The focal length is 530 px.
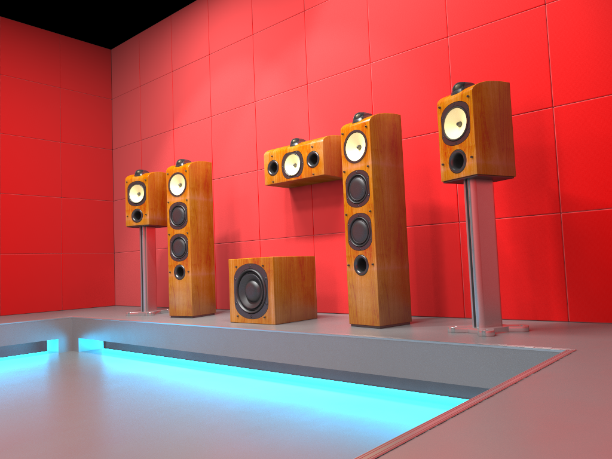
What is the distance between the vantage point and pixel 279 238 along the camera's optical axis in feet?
11.9

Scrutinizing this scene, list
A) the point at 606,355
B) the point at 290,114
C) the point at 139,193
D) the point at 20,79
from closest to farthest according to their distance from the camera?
the point at 606,355 → the point at 290,114 → the point at 139,193 → the point at 20,79

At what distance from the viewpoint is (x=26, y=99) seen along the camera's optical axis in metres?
4.56

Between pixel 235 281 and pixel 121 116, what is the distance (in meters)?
2.82

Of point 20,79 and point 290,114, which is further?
point 20,79

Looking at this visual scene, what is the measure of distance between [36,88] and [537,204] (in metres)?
4.20

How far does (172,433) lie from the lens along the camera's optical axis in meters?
1.82

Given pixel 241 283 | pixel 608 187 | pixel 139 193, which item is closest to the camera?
pixel 608 187

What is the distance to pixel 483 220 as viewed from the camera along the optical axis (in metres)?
2.21

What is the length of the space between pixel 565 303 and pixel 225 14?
10.4ft

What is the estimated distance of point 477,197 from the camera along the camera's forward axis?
7.24 ft

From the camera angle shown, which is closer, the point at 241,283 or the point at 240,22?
the point at 241,283

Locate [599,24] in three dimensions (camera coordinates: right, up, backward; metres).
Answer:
(1.31, 0.92, -2.37)

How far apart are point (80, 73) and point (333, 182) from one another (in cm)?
302

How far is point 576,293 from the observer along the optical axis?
7.88 ft

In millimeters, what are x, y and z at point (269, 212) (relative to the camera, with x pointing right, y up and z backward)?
(-257, 119, -3708)

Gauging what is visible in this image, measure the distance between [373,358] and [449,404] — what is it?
34 centimetres

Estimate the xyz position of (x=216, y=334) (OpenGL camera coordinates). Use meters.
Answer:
(-0.48, -0.56, -2.83)

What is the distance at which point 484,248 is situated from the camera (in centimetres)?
220

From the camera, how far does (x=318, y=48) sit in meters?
3.45

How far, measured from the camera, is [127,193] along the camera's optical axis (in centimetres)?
386

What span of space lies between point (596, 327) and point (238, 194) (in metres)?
2.52

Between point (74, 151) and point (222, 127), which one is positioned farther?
point (74, 151)
